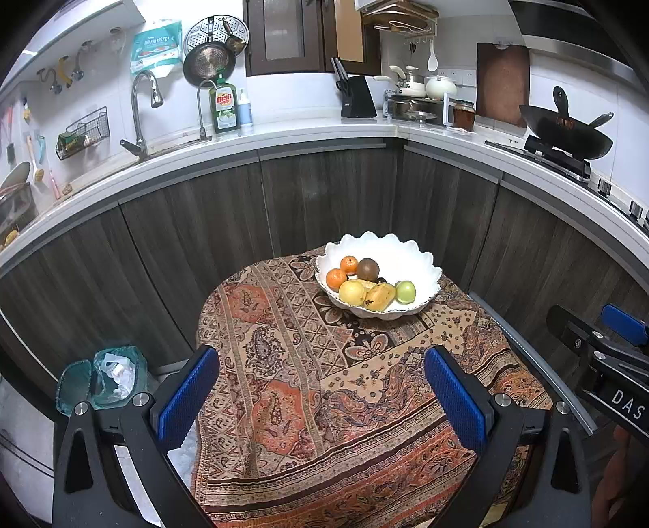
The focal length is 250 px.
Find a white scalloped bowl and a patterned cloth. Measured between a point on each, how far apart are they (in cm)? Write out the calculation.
White scalloped bowl: at (400, 261), depth ≈ 61.1 cm
Patterned cloth: at (323, 426), depth ≈ 33.3 cm
Offset across the image ≈ 32.9 cm
Depth offset = 61.1 − 33.3 = 27.8 cm
Straight-line distance = √(offset across the image² + depth offset²) = √(32.9² + 27.8²) = 43.1 cm
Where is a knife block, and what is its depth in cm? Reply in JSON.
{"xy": [357, 105], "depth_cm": 97.8}
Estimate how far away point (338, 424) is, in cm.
33.4
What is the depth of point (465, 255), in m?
0.597
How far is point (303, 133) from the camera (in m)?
0.566
